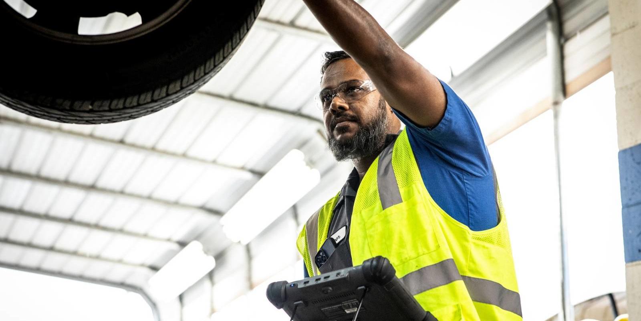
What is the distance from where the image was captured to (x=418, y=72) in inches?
82.7

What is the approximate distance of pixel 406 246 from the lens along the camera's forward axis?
202cm

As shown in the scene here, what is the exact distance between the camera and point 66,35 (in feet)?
6.89

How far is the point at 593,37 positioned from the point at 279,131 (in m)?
3.87

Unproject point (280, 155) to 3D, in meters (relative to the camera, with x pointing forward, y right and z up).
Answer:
(8.66, -0.46, 0.06)

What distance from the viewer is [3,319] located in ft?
37.1

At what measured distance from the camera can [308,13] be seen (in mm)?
6754

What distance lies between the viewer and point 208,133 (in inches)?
330

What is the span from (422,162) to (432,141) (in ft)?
0.23

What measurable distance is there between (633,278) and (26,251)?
995 centimetres

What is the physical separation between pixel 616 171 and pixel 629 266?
76.0 inches

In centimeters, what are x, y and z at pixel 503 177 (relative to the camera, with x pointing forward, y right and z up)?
(584, 141, -13)

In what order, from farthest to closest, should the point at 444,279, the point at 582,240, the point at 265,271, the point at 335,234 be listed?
the point at 265,271 > the point at 582,240 > the point at 335,234 > the point at 444,279

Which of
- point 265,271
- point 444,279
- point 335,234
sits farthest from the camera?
point 265,271

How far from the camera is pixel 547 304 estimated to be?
5.00 meters

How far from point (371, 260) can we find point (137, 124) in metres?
6.95

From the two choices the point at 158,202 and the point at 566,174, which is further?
the point at 158,202

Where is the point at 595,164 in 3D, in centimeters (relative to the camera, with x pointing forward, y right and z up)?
(495, 179, -2)

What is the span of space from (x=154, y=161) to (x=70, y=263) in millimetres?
3557

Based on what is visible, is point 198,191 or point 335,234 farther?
point 198,191

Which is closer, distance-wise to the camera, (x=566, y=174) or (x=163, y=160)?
(x=566, y=174)

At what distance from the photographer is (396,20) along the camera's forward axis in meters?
6.59

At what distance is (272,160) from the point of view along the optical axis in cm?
879
